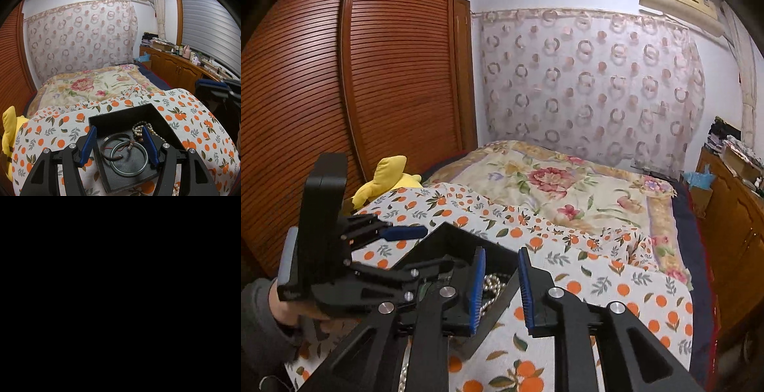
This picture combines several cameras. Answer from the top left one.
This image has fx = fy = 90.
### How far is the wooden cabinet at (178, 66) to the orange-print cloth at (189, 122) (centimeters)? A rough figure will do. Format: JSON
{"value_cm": 134}

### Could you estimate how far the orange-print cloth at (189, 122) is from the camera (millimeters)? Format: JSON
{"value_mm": 216}

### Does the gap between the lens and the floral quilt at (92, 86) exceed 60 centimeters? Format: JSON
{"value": true}

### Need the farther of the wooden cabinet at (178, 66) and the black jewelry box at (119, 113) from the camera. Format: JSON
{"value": "wooden cabinet"}

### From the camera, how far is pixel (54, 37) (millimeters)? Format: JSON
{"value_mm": 1175}

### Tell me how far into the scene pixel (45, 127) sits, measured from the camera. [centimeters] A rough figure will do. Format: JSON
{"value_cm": 19}

